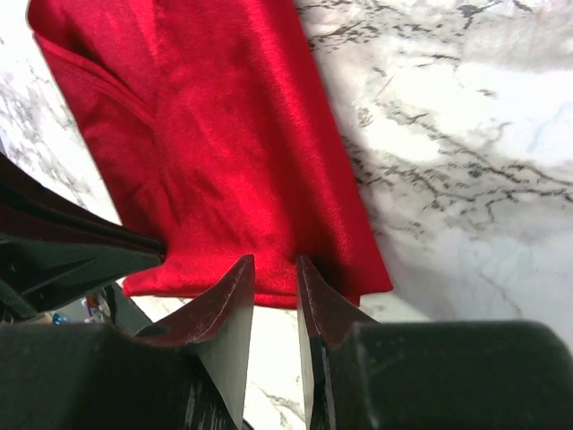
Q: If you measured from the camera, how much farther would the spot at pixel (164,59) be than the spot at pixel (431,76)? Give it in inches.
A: about 3.1 inches
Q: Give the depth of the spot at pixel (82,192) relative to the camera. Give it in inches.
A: about 14.5 inches
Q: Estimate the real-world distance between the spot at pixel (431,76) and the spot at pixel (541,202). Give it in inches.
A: about 1.9 inches
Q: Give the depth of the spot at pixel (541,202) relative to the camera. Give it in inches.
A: about 3.8 inches
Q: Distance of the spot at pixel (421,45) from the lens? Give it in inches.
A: about 4.1 inches
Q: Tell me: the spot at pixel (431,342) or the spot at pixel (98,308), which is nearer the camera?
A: the spot at pixel (431,342)
